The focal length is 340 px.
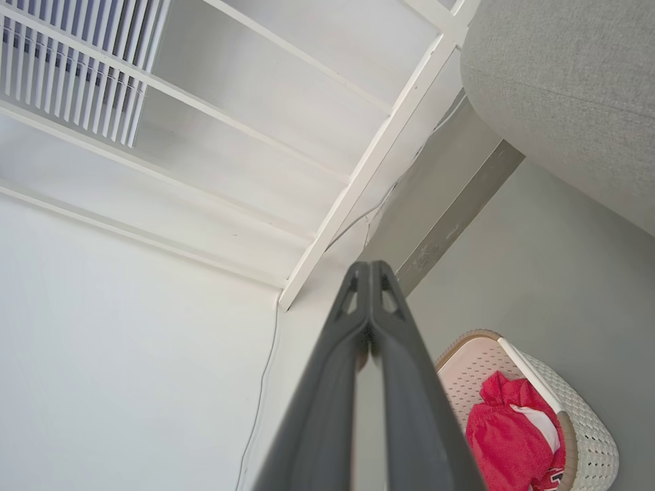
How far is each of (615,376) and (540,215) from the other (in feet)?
0.885

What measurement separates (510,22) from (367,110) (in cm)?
54.5

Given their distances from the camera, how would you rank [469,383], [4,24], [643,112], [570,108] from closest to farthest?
[643,112], [570,108], [469,383], [4,24]

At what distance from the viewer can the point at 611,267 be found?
404mm

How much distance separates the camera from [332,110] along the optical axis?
0.829 m

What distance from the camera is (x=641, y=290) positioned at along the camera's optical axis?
0.365 meters

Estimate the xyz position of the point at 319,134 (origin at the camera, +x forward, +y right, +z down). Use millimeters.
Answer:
(860, -18, -285)

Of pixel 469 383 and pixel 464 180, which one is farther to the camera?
pixel 464 180

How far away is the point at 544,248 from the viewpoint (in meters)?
0.504

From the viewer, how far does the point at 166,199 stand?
92.5 cm

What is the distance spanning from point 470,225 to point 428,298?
7.22 inches

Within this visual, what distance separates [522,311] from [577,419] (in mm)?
212

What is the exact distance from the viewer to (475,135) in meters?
0.665

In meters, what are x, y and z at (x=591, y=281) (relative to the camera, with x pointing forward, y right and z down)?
(0.422, 0.362, 0.049)

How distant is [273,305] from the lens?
1.063 metres

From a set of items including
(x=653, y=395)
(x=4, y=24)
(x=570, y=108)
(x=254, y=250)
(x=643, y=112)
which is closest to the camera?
(x=643, y=112)

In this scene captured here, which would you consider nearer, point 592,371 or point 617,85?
point 617,85

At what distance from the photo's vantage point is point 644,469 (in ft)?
1.005

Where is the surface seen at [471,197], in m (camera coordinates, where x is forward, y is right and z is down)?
(0.701, 0.315, -0.104)

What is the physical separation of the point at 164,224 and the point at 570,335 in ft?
3.034

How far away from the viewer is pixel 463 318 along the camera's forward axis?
61.2 centimetres

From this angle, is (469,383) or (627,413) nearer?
(627,413)

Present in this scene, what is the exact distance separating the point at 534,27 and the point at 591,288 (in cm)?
35.7
